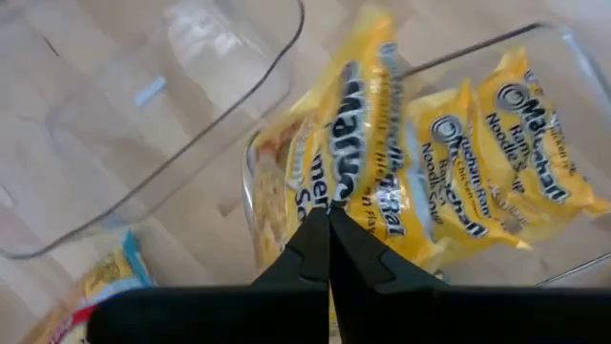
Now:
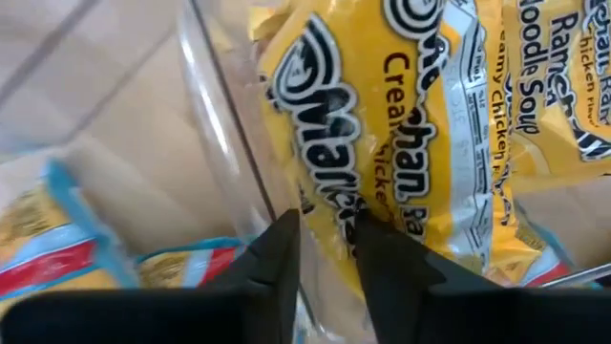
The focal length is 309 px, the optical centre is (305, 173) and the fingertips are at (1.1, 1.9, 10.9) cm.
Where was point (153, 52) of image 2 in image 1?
[204, 166]
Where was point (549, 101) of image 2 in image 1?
[442, 203]
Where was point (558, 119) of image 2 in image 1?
[451, 214]
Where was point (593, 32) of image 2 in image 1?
[465, 165]
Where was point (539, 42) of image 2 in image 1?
[435, 172]
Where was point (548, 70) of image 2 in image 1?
[439, 186]
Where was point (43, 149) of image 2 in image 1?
[125, 226]
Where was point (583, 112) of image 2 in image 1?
[471, 210]
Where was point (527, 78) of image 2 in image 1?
[430, 191]
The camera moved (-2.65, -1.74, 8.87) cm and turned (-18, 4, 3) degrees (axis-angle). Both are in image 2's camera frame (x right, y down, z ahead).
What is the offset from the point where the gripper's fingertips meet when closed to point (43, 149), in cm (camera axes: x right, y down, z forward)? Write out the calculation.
In image 1: (125, 226)
Lens distortion: small
Corrected for the turn = (125, 226) rotated by (18, -4, -3) degrees = (97, 139)
Parallax in x = 97 − 43 = 54 px
Pixels from centre = 97 − 305 = -208 px
Depth = (focal length × move right − pixels from centre × move ahead) ÷ parallax = (309 × (-2.65) − (-208) × 8.87) ÷ 54 = (-818.85 − (-1844.96)) ÷ 54 = 1026.11 ÷ 54 = 19.0 cm
Right of the camera ≈ -16.3 cm
Down from the camera ≈ -1.5 cm
From the fingertips = (right, down, depth) − fingertips = (-16.3, -1.5, 19.0) − (1.1, 1.9, 10.9) = (-17.4, -3.4, 8.1) cm
Would closing now pinch that exact spot? no
